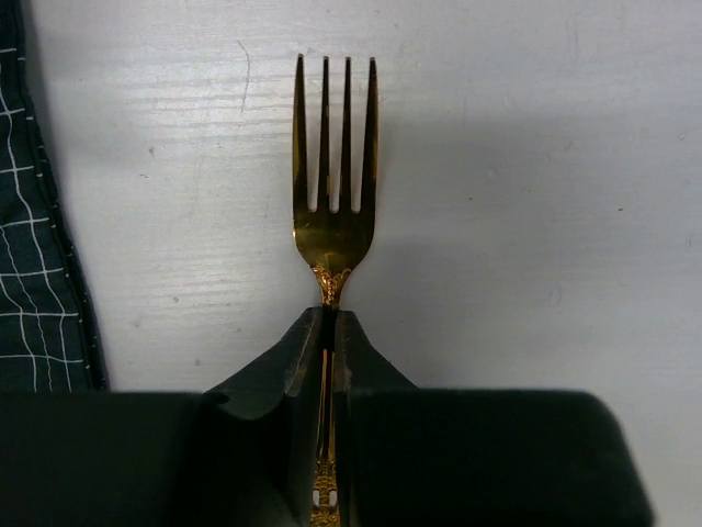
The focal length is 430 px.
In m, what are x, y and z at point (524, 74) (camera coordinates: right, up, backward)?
(0.055, 0.060, -0.131)

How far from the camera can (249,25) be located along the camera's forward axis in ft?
0.410

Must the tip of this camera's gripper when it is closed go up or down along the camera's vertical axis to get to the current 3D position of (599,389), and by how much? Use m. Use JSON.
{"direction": "down", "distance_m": 0.028}

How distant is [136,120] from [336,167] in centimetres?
6.3

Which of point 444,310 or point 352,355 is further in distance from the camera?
point 444,310

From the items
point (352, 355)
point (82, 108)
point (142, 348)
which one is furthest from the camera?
point (142, 348)

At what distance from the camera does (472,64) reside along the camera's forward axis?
0.425 ft

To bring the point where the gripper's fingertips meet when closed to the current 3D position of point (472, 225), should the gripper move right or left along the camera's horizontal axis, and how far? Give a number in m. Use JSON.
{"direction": "right", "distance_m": 0.048}

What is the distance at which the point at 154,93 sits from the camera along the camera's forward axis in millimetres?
129

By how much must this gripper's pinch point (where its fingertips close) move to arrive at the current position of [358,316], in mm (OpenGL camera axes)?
(10, 1, -2)

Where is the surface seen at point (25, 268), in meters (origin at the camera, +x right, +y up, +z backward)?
(-0.104, 0.001, -0.137)

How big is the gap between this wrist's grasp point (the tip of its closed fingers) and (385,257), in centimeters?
2.9

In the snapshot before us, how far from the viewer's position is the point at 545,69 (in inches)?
5.14

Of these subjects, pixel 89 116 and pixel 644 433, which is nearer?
pixel 89 116

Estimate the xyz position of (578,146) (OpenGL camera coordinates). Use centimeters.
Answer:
(7.5, 4.0, -13.7)

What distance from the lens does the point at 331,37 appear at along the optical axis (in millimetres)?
127

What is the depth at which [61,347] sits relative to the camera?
14.5cm

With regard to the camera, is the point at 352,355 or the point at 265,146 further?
the point at 265,146

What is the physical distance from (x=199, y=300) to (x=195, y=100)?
65mm

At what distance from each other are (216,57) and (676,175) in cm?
15.2

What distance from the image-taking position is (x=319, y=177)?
0.439 ft

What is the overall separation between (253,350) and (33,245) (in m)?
0.078

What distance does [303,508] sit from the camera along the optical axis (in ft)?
0.344

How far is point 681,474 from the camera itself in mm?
174

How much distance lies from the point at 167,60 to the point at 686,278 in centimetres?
18.8

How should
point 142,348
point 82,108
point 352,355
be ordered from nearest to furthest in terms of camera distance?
1. point 352,355
2. point 82,108
3. point 142,348

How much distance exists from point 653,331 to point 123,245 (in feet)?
0.624
